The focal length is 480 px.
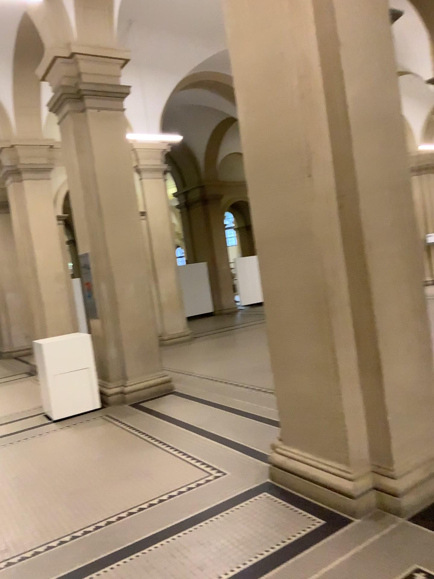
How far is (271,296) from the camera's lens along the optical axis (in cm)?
342

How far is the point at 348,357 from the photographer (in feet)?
9.84

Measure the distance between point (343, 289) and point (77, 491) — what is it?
260 centimetres

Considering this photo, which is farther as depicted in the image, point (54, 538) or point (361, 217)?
point (54, 538)

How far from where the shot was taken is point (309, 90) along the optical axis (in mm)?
2957

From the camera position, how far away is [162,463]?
162 inches

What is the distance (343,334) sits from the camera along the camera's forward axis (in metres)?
3.00

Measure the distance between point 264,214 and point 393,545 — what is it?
2111mm

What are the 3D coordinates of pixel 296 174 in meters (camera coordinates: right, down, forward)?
(0.50, -0.72, 3.06)

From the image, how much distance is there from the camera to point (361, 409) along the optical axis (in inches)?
118

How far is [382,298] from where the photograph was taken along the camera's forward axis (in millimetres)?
2963

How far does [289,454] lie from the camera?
335 centimetres

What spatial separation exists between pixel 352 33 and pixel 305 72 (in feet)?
1.15

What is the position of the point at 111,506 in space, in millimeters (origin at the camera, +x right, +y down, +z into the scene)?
(-771, 1574, 3465)

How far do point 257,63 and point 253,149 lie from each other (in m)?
0.55

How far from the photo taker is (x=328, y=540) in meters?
2.69

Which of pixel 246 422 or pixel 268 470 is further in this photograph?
pixel 246 422

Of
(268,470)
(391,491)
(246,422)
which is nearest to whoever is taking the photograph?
(391,491)

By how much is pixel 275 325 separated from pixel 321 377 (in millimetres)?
501

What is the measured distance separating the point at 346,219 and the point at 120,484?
2.67m

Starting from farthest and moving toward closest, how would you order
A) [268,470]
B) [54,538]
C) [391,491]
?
1. [268,470]
2. [54,538]
3. [391,491]

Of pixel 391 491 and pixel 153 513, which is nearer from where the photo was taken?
pixel 391 491

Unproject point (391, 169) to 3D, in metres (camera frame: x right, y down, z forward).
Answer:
(1.10, -0.75, 3.06)
